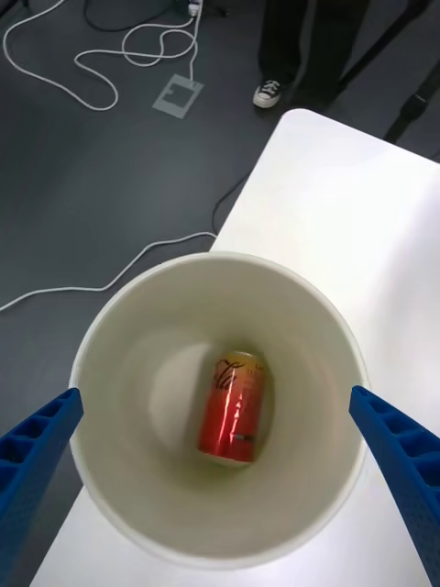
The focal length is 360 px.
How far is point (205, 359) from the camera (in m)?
0.436
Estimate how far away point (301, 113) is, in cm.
65.4
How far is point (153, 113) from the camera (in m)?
1.608
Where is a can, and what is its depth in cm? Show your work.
Pixel: (236, 404)
Opposite edges: (223, 459), (243, 352)
Span in the image = √((243 - 223)² + (459 - 352)²) = 109 px
Real span ≈ 11.2 cm
Distance = focal length × real span / span in the image = 360 × 11.2 / 109 = 37.0 cm
